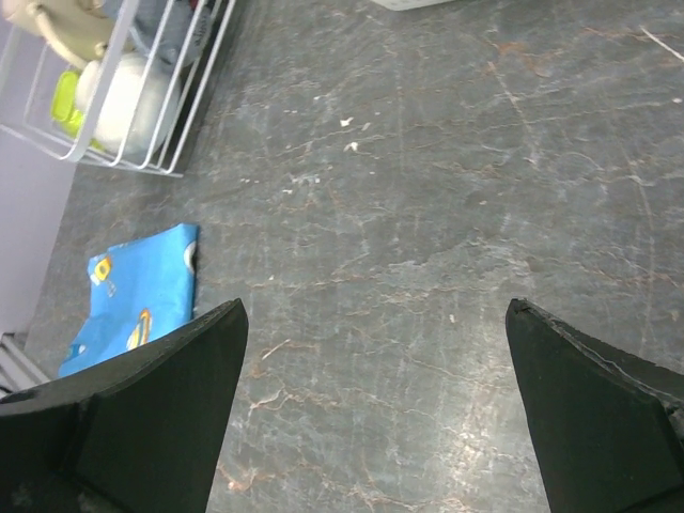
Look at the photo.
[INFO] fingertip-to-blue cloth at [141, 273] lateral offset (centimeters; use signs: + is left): 24.6
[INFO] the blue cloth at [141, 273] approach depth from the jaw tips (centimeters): 20.8
